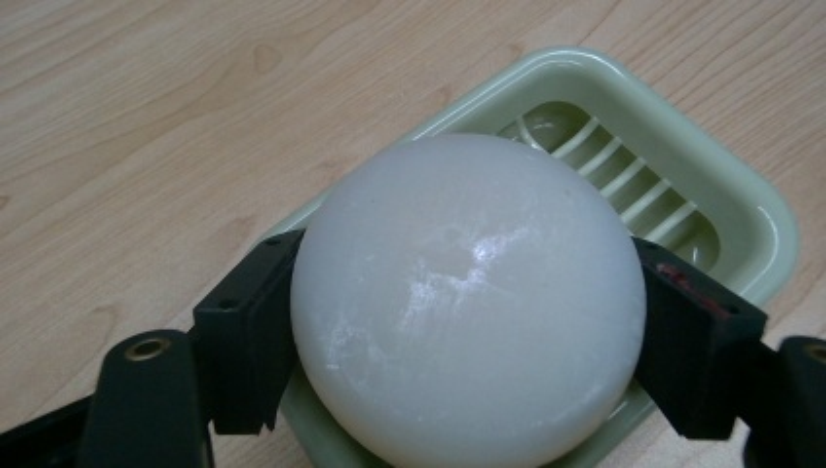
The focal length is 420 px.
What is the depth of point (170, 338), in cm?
6.6
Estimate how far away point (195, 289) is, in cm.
13.4
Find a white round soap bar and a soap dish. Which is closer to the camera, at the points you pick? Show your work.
White round soap bar: pixel (468, 295), depth ≈ 6.9 cm
Soap dish: pixel (563, 102), depth ≈ 12.6 cm
Comparison: 6.9 < 12.6
Answer: white round soap bar
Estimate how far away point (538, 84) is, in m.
0.121
